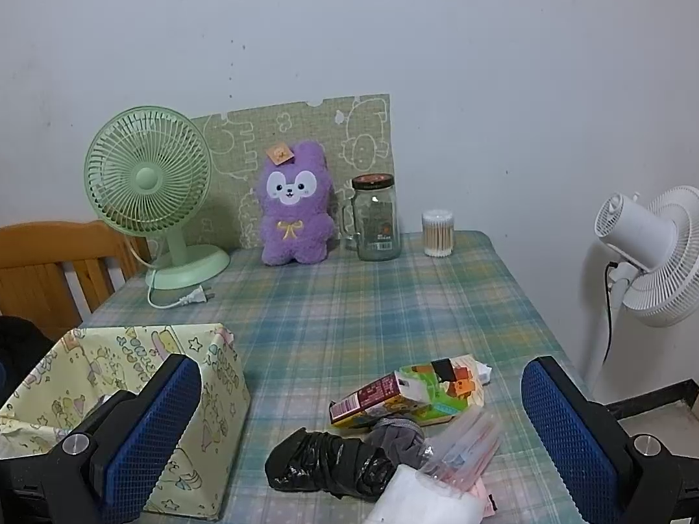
Sliding the pale yellow cartoon-print fabric box seen at (95, 363) straight sideways out of the frame, which way is the longer trip, left or right?
right
Would the pale yellow cartoon-print fabric box seen at (95, 363) be left of centre in a horizontally flipped copy of this image?
no
